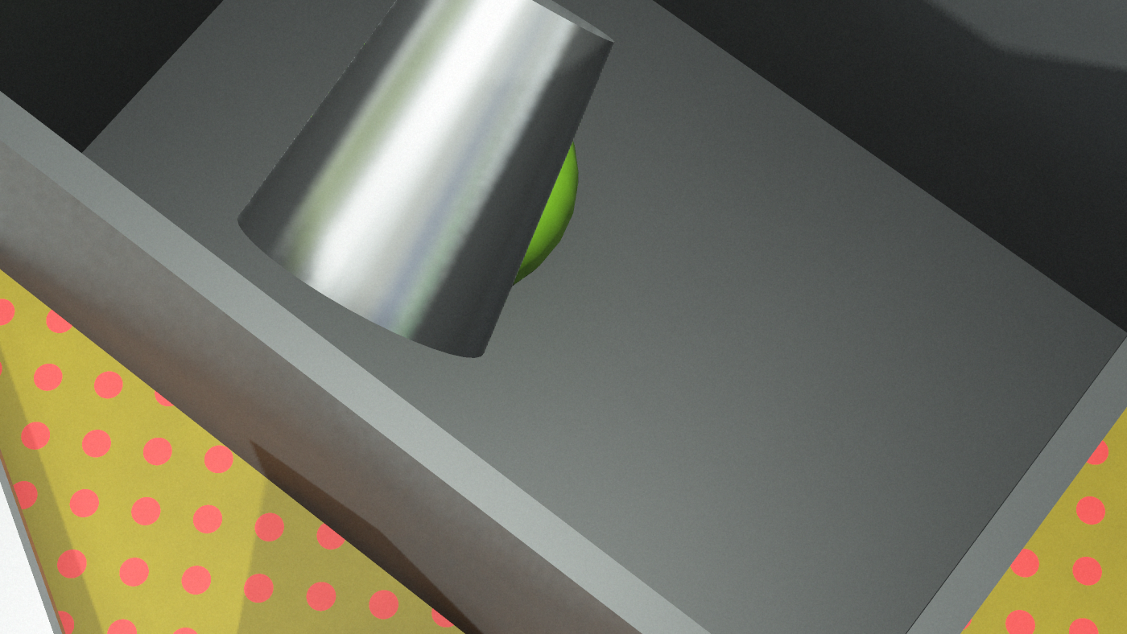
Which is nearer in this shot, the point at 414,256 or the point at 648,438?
the point at 414,256

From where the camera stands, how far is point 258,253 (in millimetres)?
693

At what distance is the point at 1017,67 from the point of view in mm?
604

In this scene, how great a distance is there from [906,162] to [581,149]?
0.098 m

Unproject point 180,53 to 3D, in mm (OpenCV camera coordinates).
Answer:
(-118, -81, 714)

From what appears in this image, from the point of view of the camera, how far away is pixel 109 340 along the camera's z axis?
26.07 inches

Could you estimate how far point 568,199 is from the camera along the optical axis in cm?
65.1

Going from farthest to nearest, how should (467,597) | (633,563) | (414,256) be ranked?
1. (633,563)
2. (467,597)
3. (414,256)

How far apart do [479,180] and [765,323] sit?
15.1 cm

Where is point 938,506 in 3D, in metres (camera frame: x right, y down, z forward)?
(0.108, 0.055, 0.669)

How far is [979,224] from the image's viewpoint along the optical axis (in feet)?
2.278

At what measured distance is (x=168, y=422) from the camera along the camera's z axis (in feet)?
2.226

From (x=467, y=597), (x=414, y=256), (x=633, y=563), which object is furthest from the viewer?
(x=633, y=563)

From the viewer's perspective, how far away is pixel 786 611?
0.659 meters

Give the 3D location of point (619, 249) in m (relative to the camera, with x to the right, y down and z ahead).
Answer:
(0.017, -0.020, 0.694)

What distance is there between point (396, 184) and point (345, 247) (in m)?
0.020

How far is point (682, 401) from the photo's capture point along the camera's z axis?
0.679 metres

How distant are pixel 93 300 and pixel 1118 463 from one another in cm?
29.7

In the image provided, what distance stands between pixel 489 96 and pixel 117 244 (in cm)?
9.6

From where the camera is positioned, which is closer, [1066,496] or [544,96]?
[544,96]

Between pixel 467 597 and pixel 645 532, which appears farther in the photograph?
pixel 645 532

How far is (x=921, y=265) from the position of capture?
69.3 centimetres

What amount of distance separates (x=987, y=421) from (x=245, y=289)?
0.847ft
